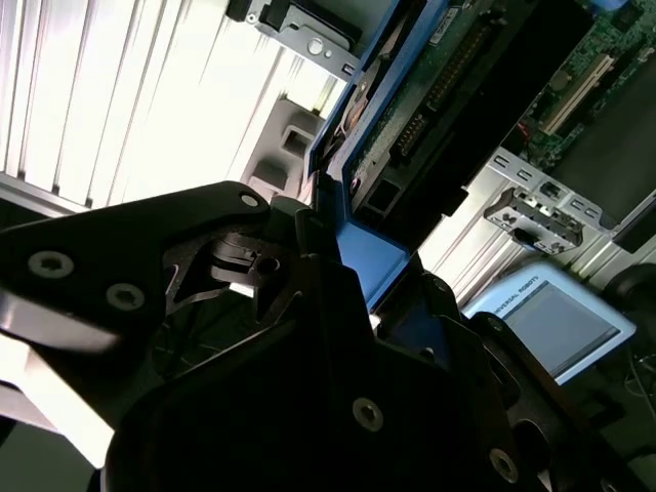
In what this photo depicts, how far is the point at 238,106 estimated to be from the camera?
441 millimetres

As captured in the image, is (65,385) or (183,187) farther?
(183,187)

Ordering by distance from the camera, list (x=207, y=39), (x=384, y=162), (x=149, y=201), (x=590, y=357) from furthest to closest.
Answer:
(x=590, y=357) → (x=207, y=39) → (x=384, y=162) → (x=149, y=201)

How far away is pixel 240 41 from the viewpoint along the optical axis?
0.41 m

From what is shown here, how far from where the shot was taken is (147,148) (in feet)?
1.53

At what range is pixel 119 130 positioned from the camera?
1.496 ft

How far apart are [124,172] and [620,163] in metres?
0.52

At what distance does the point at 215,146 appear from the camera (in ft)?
1.53

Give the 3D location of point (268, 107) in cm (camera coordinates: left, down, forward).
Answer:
(6.4, -15.0, 44.2)

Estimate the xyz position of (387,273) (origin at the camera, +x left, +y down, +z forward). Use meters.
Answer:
(-0.020, 0.009, 0.131)

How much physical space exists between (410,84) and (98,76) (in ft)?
1.36

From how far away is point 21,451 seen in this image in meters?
1.44

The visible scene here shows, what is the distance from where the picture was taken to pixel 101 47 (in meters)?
0.41

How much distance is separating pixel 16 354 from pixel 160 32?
1.393 ft

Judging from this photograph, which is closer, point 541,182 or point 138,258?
point 138,258

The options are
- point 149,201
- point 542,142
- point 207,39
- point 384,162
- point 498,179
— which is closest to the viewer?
point 149,201

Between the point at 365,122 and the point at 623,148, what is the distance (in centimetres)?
33.4

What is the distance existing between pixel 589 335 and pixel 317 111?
1.637 feet

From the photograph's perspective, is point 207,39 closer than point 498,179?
Yes

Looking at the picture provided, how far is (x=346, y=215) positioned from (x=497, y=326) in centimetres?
5.7

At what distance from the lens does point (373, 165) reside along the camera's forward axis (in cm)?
13.4

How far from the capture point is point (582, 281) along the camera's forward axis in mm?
566

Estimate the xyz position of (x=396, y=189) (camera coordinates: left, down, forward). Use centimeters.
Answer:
(-2.1, -1.7, 12.5)
